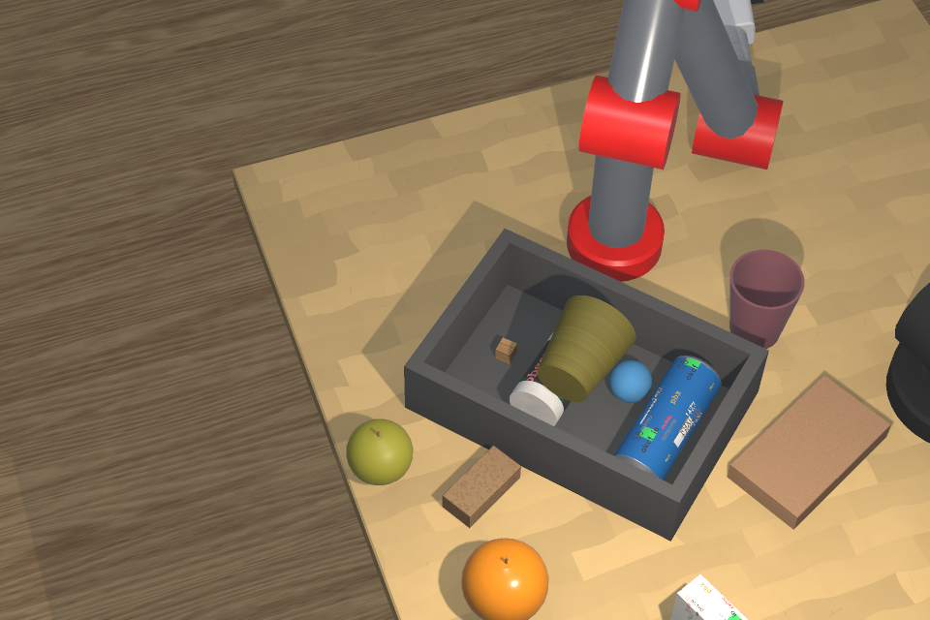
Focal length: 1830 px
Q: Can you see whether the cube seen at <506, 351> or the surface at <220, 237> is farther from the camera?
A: the surface at <220, 237>
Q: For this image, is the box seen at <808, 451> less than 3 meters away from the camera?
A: yep
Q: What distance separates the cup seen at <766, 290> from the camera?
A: ~1.90 meters
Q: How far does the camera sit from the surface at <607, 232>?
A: ~1.91 meters
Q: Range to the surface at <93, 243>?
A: ~3.12 meters
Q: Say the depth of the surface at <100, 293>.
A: ~3.06 meters
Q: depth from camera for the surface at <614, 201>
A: ~1.87 meters
